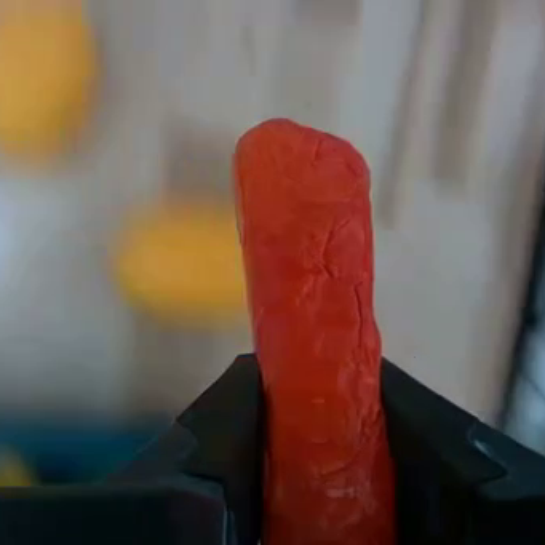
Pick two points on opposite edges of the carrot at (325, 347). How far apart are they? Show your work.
Real span ≈ 2.1 cm
Opposite edges: (256, 353), (379, 343)
Span in the image = √((379 - 256)² + (353 - 343)²) = 123 px
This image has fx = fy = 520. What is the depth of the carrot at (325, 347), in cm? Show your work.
Depth = focal length × real span / span in the image = 520 × 2.1 / 123 = 8.9 cm
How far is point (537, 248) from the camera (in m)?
0.329
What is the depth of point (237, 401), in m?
0.082
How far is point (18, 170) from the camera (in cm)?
25.3
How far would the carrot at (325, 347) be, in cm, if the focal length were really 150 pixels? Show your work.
Depth = focal length × real span / span in the image = 150 × 2.1 / 123 = 2.6 cm
